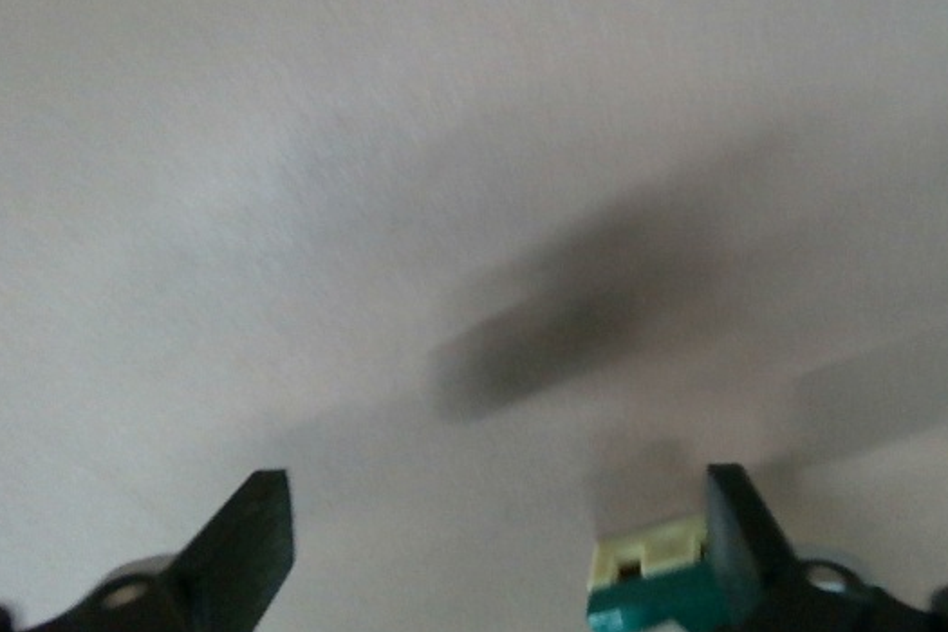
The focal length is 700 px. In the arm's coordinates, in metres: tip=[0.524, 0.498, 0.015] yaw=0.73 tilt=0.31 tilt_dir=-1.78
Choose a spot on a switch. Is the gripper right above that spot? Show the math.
Switch: at (647, 585)
Spot straight below the gripper: (515, 446)
Gap right in the picture ~ 0.036 m
Gap up in the picture ~ -0.021 m
Picture right, in the arm's axes = (cos(yaw), sin(yaw)) = (cos(0.73), sin(0.73)) = (0.745, 0.667)
Picture up, in the arm's axes = (-sin(yaw), cos(yaw)) = (-0.667, 0.745)
Move = gap right * picture right + gap up * picture up = 0.036 * (0.745, 0.667) + (-0.021) * (-0.667, 0.745) = (0.041, 0.008) m
Goal = tip + move = (0.524, 0.498) + (0.041, 0.008) = (0.565, 0.506) m
Distance to move = sqrt(0.041**2 + 0.008**2) = 0.042 m
Lined up (within 0.02 m)? 0.042 >= 0.02, so no
